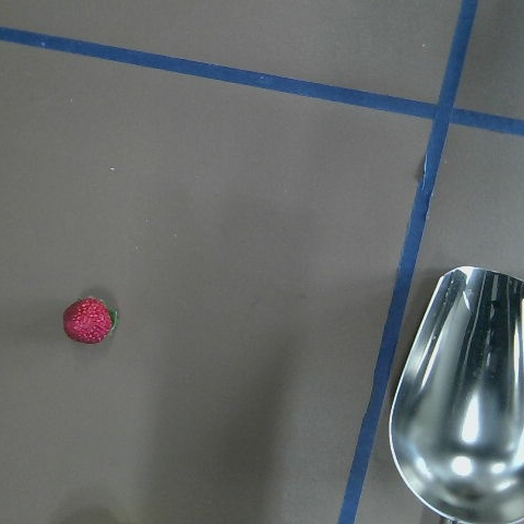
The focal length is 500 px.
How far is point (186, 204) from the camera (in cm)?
35.4
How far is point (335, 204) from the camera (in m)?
0.34
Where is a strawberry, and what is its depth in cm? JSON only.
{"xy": [90, 319], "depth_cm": 33.7}
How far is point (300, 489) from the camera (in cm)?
34.0
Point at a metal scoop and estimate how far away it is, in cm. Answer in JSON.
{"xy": [477, 405], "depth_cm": 30.9}
